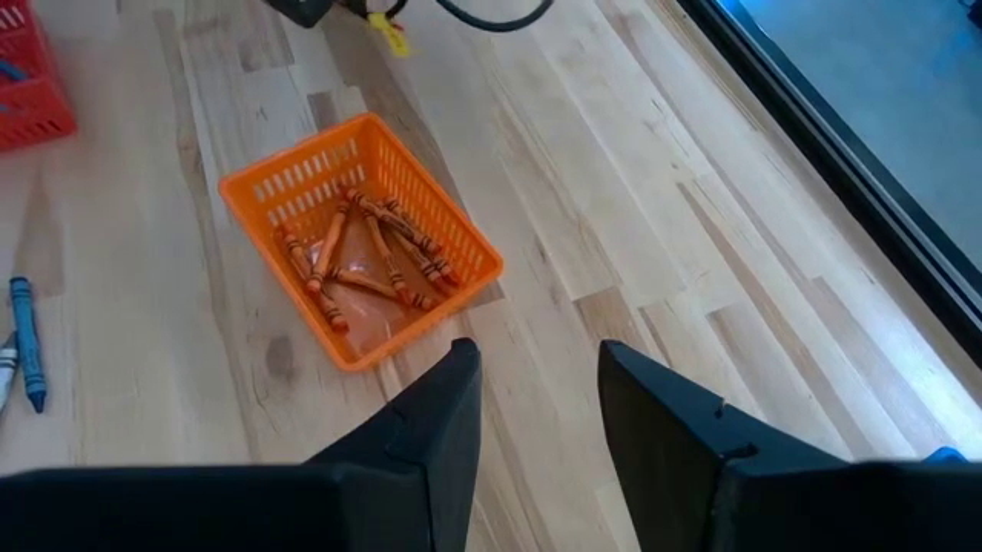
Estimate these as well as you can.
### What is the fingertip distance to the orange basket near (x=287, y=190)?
The orange basket near (x=287, y=190) is 28.6 cm away.

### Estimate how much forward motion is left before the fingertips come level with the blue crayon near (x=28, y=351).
Estimated 16.1 cm.

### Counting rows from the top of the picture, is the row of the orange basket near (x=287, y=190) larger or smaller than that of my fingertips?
The row number is smaller for the orange basket near (x=287, y=190).

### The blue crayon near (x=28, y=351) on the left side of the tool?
Yes.

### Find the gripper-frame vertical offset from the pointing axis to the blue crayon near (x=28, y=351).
Go 8.9 cm down.

